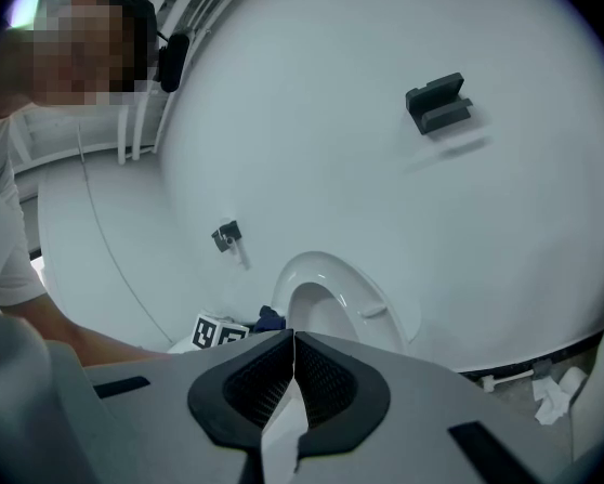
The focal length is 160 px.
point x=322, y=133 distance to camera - 53.1 centimeters
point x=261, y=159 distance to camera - 70.5 centimeters
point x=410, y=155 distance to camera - 40.7 centimeters
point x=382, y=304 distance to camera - 25.4 centimeters
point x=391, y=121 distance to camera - 40.4 centimeters
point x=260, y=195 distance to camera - 76.8 centimeters
